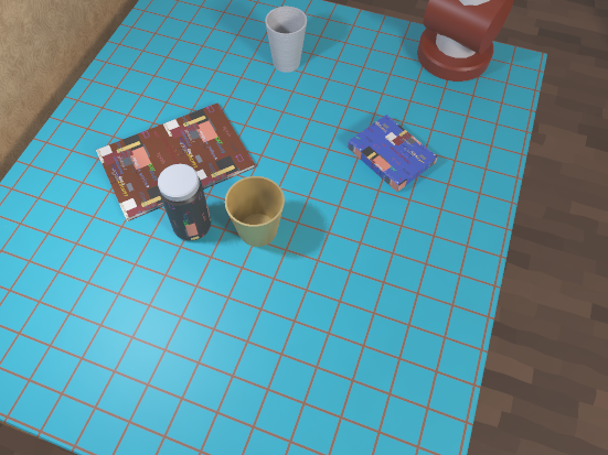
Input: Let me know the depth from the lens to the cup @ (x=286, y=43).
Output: Roughly 1.00 m
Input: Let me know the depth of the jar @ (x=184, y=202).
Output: Roughly 0.78 m
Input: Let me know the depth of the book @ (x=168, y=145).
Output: Roughly 0.97 m
